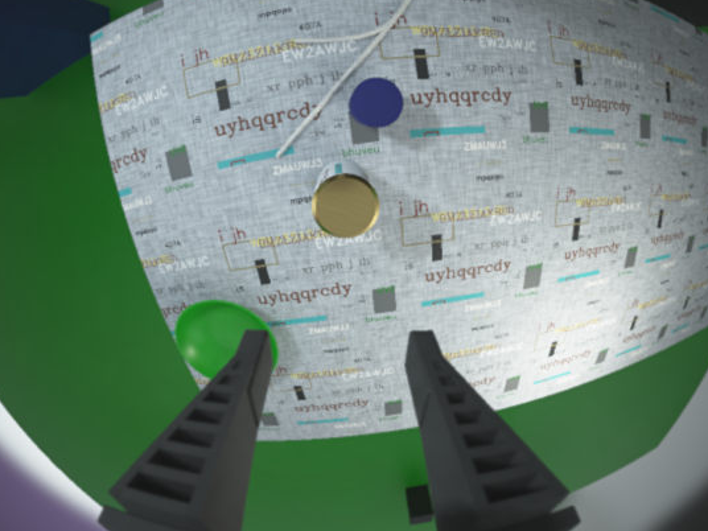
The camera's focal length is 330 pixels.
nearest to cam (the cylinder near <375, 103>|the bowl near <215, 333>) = The cylinder.
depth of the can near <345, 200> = 31 cm.
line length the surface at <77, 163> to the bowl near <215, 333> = 144 cm.
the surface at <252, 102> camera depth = 37 cm.
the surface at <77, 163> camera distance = 115 cm.
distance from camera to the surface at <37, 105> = 98 cm.
